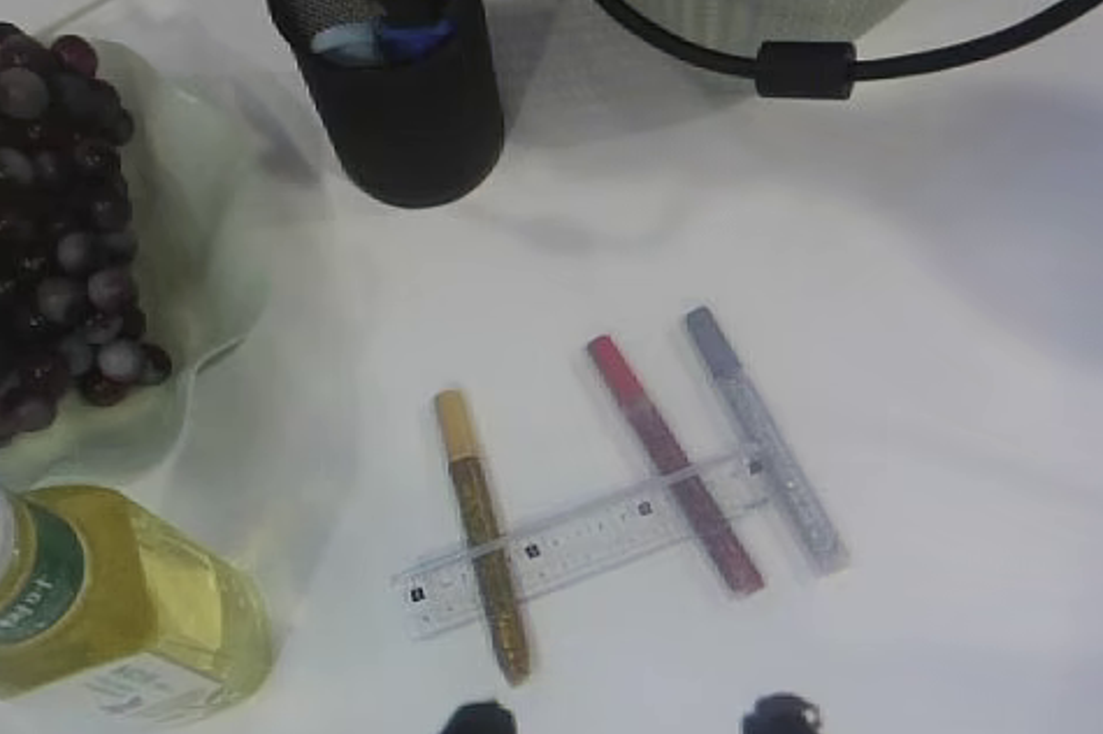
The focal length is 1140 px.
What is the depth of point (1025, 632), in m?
0.471
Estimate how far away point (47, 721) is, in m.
0.466
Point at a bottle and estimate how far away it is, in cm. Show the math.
Pixel: (73, 600)
Edges: (42, 702), (81, 487)
Size in pixels = √((81 - 42)² + (702 - 487)²) = 219 px
Actual size ≈ 6.6 cm
Distance from the camera = focal length · actual size / size in pixels = 1140 · 6.6 / 219 = 34.4 cm
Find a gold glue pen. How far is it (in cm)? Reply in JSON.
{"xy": [470, 477], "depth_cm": 48.3}
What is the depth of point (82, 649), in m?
0.340
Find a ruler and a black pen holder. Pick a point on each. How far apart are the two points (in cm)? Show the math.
Ruler: pixel (602, 535), depth ≈ 48.1 cm
Black pen holder: pixel (416, 124), depth ≈ 46.7 cm
Offset in the image plane ≈ 18.5 cm
Depth offset = 48.1 - 46.7 = 1.4 cm
Straight-line distance = √(offset in the image plane² + depth offset²) = √(18.5² + 1.4²) = 18.6 cm
